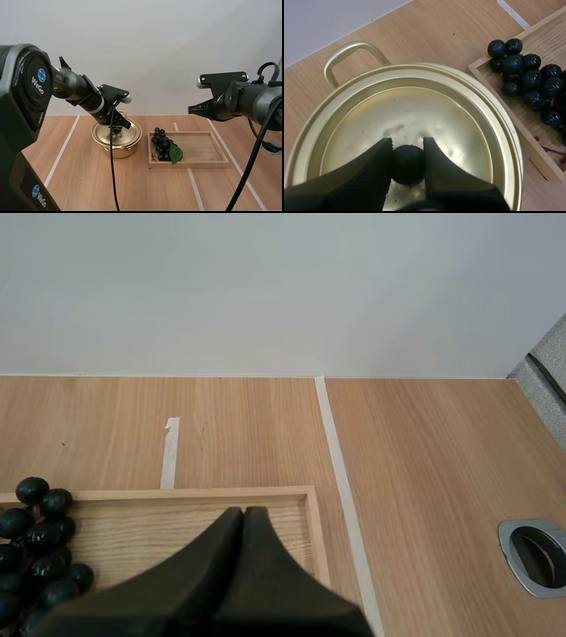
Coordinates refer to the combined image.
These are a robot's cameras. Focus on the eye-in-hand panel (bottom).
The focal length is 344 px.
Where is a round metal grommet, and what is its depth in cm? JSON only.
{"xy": [534, 557], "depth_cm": 31.3}
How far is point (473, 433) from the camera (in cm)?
39.0
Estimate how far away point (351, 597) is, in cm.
27.3
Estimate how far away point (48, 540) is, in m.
0.232
